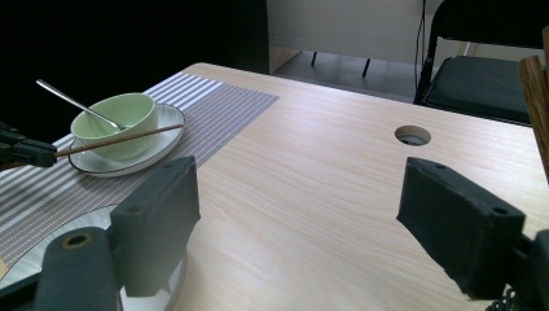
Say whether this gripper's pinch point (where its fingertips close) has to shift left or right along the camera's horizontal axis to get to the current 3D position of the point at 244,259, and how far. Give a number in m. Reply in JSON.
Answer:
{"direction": "left", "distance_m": 0.040}

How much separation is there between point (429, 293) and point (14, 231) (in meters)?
0.491

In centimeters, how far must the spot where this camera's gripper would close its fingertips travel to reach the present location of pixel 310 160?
29.2

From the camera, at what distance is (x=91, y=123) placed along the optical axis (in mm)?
442

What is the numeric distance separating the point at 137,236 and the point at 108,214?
306 mm

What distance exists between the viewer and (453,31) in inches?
30.17

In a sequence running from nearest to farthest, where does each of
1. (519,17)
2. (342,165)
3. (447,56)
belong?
(342,165) < (519,17) < (447,56)

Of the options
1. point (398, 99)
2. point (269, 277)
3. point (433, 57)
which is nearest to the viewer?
point (269, 277)

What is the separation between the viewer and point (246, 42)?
1566 mm

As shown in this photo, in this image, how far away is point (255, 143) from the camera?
44.5 centimetres

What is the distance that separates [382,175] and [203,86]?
42.9 centimetres

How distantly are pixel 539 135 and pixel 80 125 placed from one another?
1.694ft

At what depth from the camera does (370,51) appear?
1.555 metres

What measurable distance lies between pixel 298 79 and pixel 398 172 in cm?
173.8

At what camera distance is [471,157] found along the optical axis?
1.206 feet

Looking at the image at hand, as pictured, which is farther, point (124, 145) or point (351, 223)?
point (124, 145)

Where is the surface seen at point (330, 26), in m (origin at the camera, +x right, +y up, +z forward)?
(0.324, 0.728, 1.597)

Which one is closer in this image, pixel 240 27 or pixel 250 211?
pixel 250 211

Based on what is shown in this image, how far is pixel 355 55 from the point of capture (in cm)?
161.8

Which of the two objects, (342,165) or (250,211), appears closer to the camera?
(250,211)

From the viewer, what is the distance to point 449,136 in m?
0.404

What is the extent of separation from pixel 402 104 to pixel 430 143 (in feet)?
0.352

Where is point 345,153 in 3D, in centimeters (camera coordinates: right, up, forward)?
(10.2, 0.1, 40.2)

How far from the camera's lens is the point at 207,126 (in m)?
0.496

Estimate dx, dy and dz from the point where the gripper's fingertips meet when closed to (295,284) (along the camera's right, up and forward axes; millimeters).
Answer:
(12, -119, 159)

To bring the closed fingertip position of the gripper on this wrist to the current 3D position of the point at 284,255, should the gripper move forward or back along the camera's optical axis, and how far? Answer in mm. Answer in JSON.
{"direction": "forward", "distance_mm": 182}

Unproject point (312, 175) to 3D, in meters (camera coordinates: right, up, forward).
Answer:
(0.052, -0.028, 0.377)
